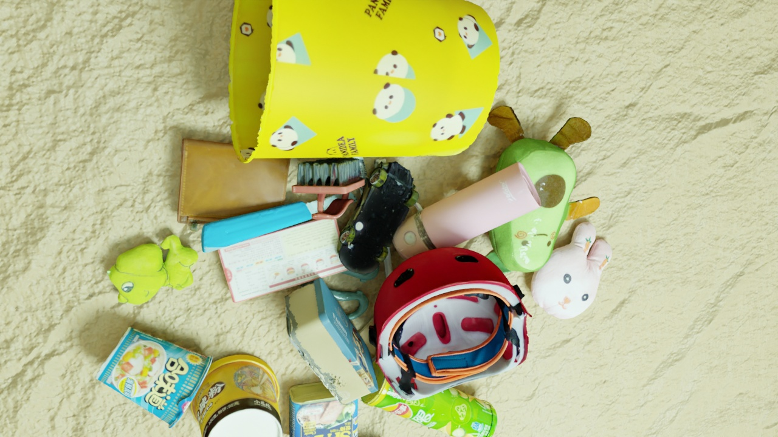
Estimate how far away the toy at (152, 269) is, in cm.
69.2
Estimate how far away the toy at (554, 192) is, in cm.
80.6
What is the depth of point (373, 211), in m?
0.721
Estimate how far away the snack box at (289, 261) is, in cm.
73.2
